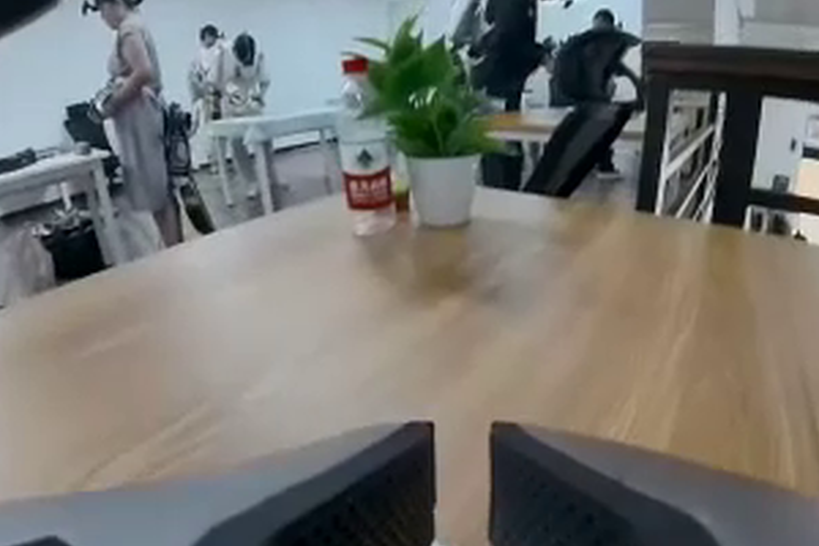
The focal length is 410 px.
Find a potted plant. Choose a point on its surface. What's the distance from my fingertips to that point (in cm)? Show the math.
Where the fingertips would meet: pixel (432, 418), depth ≈ 10.7 cm
Potted plant: pixel (429, 105), depth ≈ 58.2 cm
Forward = object depth − fingertip depth = 58.2 − 10.7 = 47.5 cm
Right of the fingertips ≈ -3.4 cm
Down from the fingertips ≈ -22.6 cm
Straight-line distance = √(forward² + right² + down²) = √(47.5² + (-3.4)² + (-22.6)²) = 52.7 cm
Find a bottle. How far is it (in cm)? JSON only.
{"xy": [361, 135], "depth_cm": 54.8}
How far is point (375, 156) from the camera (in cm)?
56.7
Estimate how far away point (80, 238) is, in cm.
240.4
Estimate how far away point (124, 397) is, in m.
0.27
